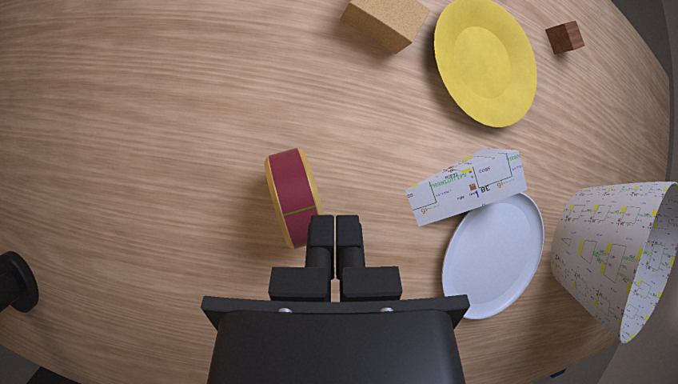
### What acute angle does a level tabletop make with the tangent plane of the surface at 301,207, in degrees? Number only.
1

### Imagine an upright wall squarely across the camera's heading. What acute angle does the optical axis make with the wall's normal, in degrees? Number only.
75

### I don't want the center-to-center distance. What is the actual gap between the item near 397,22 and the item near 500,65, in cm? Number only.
2

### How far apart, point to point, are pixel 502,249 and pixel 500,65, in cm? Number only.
25

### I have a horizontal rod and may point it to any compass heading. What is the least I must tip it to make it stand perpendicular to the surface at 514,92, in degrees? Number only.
64

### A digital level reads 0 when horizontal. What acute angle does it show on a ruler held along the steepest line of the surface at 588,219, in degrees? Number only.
77

